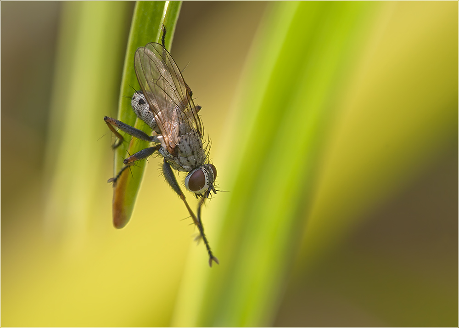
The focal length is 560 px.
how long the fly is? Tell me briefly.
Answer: close to 1.1 centimeters
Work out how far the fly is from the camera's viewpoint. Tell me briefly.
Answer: About 2.7 centimeters from the camera.
